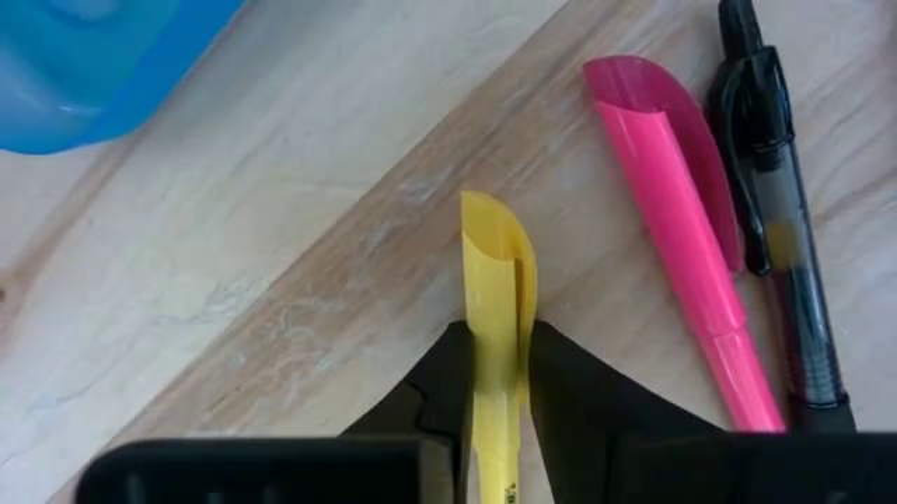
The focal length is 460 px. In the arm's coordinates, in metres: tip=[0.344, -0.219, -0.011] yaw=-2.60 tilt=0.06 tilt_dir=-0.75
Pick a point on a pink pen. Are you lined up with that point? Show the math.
Pink pen: at (686, 266)
Going straight down, the gripper lands at: (494, 336)
Gap right in the picture ≈ 0.036 m
Gap up in the picture ≈ 0.023 m
Picture right, in the arm's axes = (cos(yaw), sin(yaw)) = (cos(-2.60), sin(-2.60)) = (-0.857, -0.516)
Picture up, in the arm's axes = (-sin(yaw), cos(yaw)) = (0.516, -0.857)
Move = gap right × picture right + gap up × picture up = 0.036 × (-0.857, -0.516) + 0.023 × (0.516, -0.857) = (-0.019, -0.038) m
Goal = tip + move = (0.344, -0.219) + (-0.019, -0.038) = (0.325, -0.257) m
Distance to move = √((-0.019)² + (-0.038)²) = 0.042 m
Lined up (within 0.02 m)? 0.042 ≥ 0.02, so no
